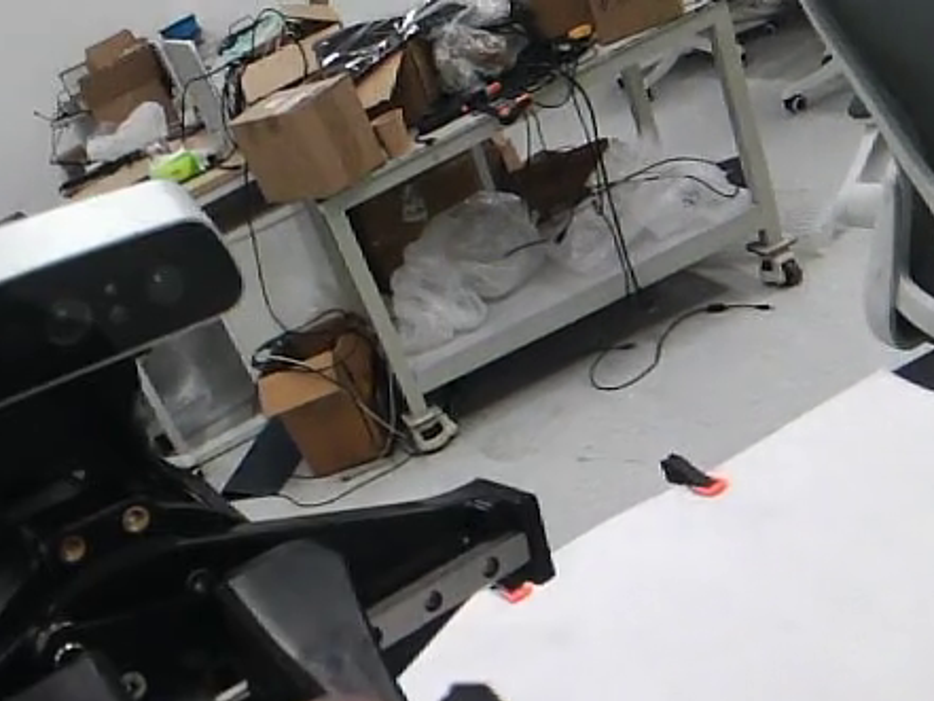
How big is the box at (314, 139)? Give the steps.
Real size ≈ 27.2 cm
Endpoints: (251, 169), (364, 116)
Size in the image = √((364 - 251)² + (169 - 116)²) = 125 px
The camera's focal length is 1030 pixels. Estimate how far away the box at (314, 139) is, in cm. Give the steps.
Distance from the camera = focal length · real size / size in the image = 1030 · 27.2 / 125 = 224.1 cm
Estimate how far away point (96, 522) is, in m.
0.214
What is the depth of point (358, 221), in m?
2.476
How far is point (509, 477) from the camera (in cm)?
212.0
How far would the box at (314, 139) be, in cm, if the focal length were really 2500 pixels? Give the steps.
Distance from the camera = focal length · real size / size in the image = 2500 · 27.2 / 125 = 544.0 cm
